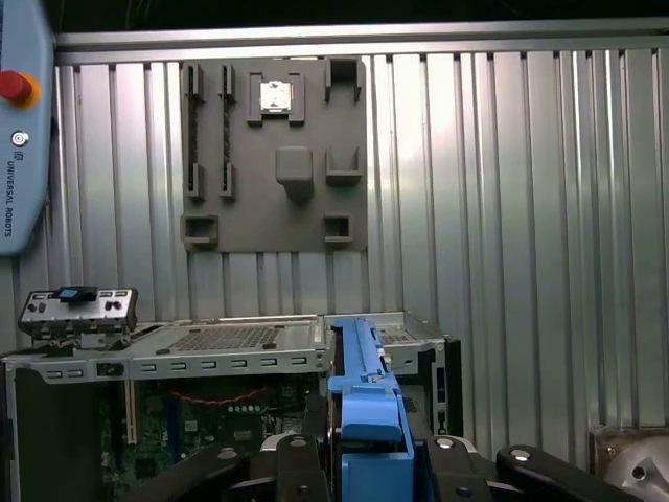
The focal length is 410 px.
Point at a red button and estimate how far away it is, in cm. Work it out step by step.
Location: (19, 83)
Edges: (16, 72), (16, 103)
Size in the image = 103 - 72 = 31 px
Physical size ≈ 2.9 cm
Distance = focal length * physical size / size in the image = 410 * 2.9 / 31 = 38.4 cm
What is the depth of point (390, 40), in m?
0.48
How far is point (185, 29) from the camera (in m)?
0.48
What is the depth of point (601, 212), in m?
0.48
